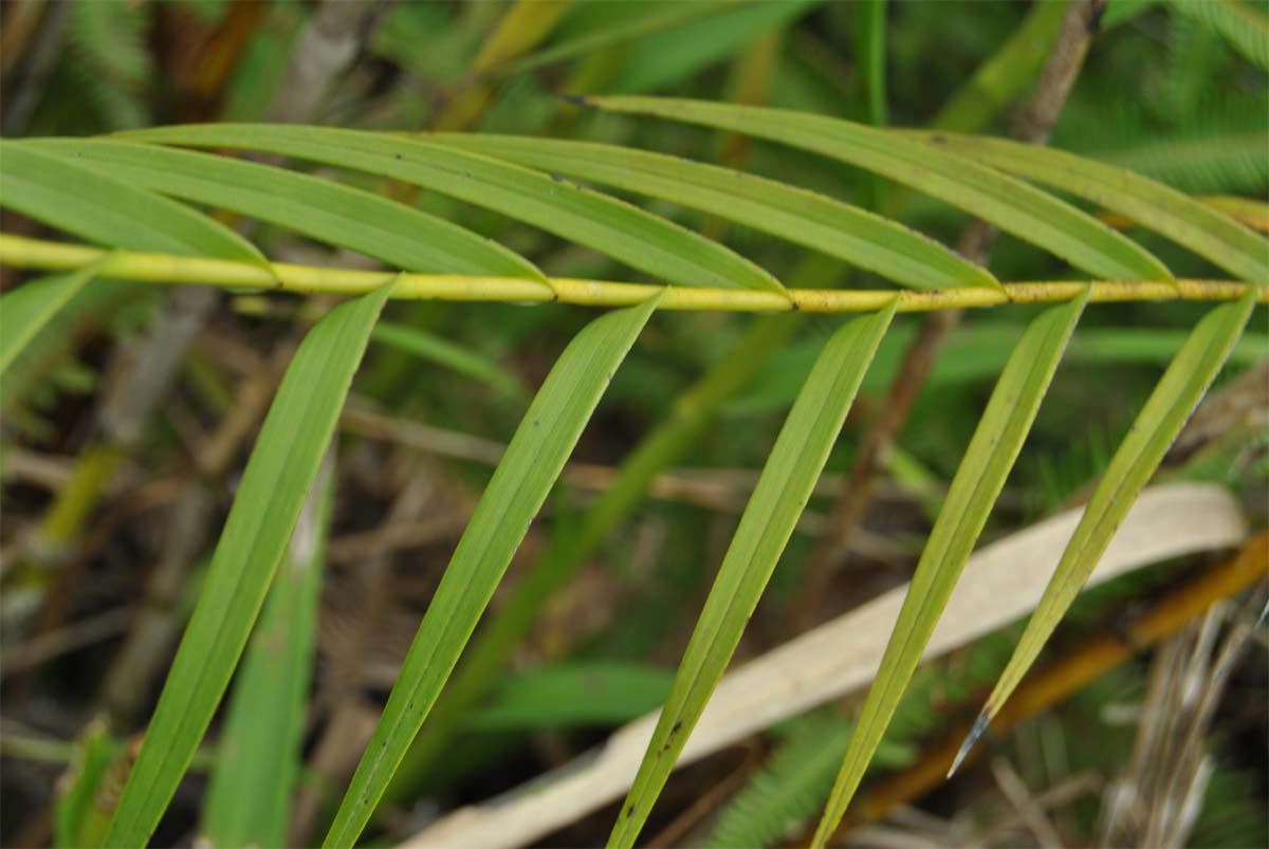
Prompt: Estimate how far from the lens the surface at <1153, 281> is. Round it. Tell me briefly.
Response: I'd say 27 centimetres.

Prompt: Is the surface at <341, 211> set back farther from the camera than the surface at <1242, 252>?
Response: no

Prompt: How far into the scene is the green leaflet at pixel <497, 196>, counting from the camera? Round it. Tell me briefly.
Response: I'd say 25 centimetres.

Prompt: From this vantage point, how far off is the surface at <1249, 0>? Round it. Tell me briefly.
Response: Close to 29 centimetres.

